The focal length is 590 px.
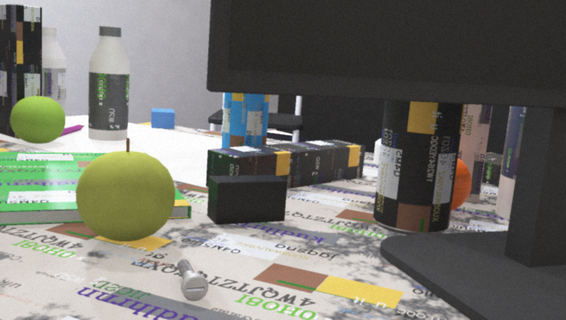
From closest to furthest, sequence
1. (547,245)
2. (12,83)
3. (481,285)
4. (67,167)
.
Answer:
(481,285) → (547,245) → (67,167) → (12,83)

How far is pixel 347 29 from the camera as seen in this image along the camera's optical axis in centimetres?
31.3

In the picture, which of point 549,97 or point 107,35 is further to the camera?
point 107,35

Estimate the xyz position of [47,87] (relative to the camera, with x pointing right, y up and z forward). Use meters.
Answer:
(-0.363, 0.113, 0.905)

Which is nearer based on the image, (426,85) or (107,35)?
(426,85)

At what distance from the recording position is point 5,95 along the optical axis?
80.0 cm

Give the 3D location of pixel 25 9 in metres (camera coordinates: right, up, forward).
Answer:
(-0.338, 0.198, 0.769)

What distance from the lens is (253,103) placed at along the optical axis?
2.182ft

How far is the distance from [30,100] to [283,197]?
0.42m

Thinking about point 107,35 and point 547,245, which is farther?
point 107,35

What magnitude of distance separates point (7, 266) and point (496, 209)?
0.45 metres

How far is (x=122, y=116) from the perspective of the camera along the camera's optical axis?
83.5 cm

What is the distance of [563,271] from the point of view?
0.40m

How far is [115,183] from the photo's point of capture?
0.40m

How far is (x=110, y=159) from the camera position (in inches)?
16.09

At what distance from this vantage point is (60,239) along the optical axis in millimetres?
421

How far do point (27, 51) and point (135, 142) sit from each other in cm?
18.5

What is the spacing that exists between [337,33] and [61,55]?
2.360 ft

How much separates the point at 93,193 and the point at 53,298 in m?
0.09

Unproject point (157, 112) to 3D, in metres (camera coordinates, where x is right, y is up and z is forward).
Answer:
(-0.208, 0.080, 0.977)

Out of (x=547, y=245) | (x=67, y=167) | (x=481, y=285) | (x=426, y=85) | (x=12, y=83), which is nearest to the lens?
(x=426, y=85)

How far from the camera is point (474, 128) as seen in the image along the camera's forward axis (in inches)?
24.08

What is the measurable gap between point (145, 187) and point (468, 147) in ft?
1.19
